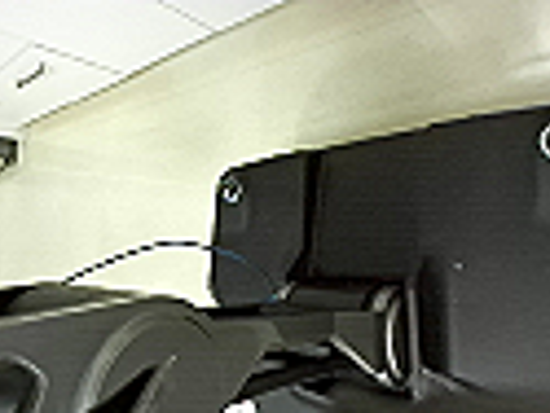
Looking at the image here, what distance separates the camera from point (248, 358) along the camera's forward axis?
12.83 inches

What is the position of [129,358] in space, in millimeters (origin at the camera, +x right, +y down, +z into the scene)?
(-90, 94, 239)

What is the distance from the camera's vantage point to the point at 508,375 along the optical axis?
1.617 ft

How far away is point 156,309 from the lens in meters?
0.263

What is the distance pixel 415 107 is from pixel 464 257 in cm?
44.7

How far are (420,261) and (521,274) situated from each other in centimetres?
11.2

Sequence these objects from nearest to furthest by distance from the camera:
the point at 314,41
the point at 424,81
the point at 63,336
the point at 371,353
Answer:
the point at 63,336 → the point at 371,353 → the point at 424,81 → the point at 314,41

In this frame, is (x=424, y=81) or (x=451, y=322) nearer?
(x=451, y=322)

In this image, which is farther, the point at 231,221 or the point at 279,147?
the point at 279,147

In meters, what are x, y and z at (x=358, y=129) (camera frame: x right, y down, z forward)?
(0.192, -0.180, 0.949)

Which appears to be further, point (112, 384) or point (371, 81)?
point (371, 81)

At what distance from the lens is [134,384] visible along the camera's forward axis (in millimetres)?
246

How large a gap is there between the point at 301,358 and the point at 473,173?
12.76 inches

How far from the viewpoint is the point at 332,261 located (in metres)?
0.692

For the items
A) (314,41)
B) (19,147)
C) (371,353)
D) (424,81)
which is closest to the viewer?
(371,353)

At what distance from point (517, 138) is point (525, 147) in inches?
0.59

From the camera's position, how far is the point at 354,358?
47.9cm

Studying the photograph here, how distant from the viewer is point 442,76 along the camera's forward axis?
85.6cm

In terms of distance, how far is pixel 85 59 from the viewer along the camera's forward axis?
4.269ft

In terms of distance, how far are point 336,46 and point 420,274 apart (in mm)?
661

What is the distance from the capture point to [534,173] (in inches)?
20.03

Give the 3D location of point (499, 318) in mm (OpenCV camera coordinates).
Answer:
(268, 135, 506)

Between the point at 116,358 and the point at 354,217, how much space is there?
516 millimetres
